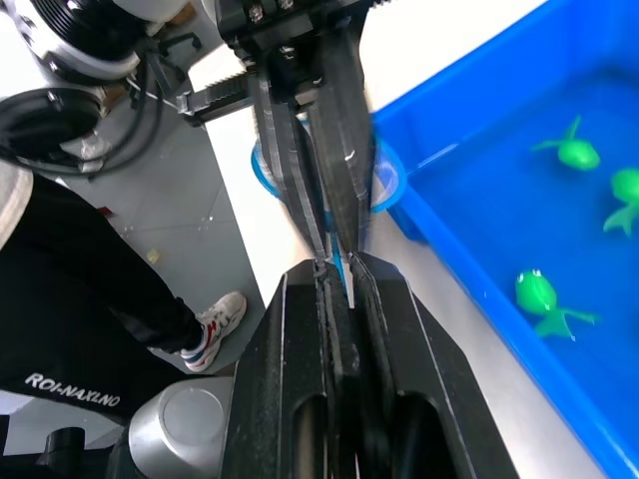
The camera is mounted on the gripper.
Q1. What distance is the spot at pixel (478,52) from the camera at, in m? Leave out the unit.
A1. 0.254

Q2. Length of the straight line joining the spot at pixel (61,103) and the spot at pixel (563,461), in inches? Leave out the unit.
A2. 12.6

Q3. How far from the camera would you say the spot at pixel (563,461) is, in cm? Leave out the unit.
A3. 17.6

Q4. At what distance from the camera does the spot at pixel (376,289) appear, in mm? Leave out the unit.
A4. 72

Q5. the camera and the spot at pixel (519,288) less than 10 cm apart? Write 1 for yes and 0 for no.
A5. 0

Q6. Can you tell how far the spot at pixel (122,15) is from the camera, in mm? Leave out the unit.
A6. 201

